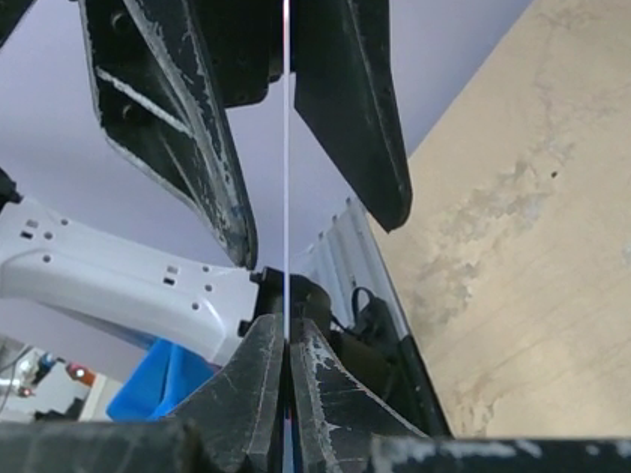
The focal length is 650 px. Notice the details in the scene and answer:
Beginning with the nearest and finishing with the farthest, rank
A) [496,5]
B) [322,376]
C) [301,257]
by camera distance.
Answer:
[322,376], [496,5], [301,257]

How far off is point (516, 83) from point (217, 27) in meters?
0.483

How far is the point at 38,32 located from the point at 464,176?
45.6 cm

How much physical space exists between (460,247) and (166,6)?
17.99 inches

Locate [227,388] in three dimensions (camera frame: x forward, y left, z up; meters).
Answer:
(0.096, 0.013, -0.022)

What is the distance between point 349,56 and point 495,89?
0.513 meters

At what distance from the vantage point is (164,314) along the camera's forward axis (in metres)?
0.472

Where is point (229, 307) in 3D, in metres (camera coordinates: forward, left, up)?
(0.481, 0.064, -0.052)

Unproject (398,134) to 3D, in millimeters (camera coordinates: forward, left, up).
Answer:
(178, -23, 28)

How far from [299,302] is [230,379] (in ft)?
1.317

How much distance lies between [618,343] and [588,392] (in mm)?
35

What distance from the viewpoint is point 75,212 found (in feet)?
2.553

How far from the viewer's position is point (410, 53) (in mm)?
721

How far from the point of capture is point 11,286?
447mm

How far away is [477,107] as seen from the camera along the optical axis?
668 mm

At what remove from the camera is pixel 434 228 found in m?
0.631

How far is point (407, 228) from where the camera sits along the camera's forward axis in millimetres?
677

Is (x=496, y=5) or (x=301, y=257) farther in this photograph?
(x=301, y=257)

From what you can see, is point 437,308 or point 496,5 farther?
point 496,5

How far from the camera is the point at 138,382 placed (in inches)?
32.85

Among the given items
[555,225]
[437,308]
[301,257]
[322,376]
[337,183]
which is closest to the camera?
[322,376]

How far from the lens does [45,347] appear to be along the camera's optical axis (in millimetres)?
879
